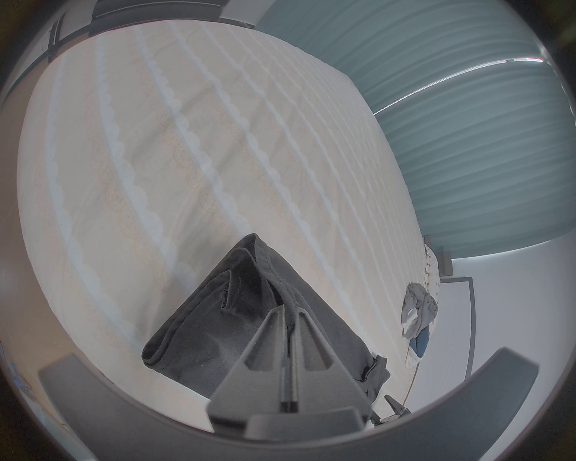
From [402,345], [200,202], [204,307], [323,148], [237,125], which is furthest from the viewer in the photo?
[402,345]

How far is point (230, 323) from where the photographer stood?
0.132 meters

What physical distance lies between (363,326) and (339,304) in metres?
0.122

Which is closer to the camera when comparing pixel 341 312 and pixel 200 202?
pixel 200 202

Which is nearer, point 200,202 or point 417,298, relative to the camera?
point 200,202

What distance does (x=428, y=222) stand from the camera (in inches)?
48.99

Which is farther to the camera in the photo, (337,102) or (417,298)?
(417,298)

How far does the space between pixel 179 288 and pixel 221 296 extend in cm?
3.9

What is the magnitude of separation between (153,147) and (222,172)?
81 mm

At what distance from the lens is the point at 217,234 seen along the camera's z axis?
15.1cm

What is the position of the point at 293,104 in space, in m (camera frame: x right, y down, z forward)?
(0.014, -0.261, 0.266)

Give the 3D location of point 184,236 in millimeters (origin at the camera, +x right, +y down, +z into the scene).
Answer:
(-96, 5, 131)

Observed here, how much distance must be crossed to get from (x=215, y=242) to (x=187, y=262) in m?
0.034

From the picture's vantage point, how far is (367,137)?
0.537m

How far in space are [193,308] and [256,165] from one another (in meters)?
0.176

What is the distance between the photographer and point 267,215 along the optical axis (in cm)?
19.0

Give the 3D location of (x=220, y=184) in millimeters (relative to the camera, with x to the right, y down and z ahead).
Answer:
(-72, -52, 160)

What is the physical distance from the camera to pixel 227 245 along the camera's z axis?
0.155m

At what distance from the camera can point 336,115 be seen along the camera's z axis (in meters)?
0.384

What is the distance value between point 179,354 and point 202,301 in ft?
0.178

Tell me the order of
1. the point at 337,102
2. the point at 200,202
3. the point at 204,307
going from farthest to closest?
the point at 337,102, the point at 200,202, the point at 204,307

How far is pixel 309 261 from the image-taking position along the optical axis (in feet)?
0.720

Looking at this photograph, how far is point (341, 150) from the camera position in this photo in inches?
13.65
